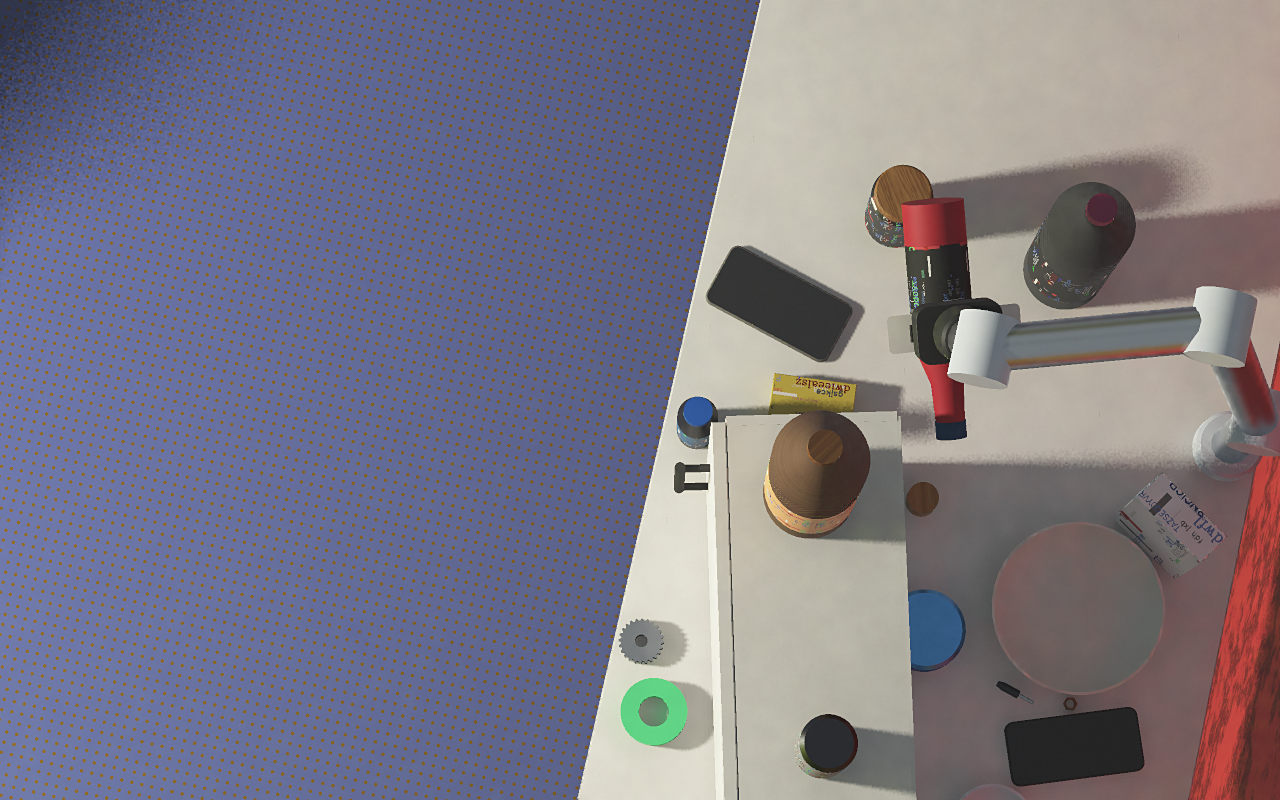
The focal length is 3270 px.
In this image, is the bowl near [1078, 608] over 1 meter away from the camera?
Yep

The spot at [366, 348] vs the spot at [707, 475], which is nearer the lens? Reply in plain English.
Measured from the camera, the closer of the spot at [366, 348] and the spot at [707, 475] is the spot at [707, 475].

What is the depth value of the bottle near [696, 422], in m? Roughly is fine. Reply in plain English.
From the lens, the bottle near [696, 422] is about 3.4 meters away.

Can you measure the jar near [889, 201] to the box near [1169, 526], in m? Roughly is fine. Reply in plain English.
The Euclidean distance from the jar near [889, 201] to the box near [1169, 526] measures 0.4 meters.

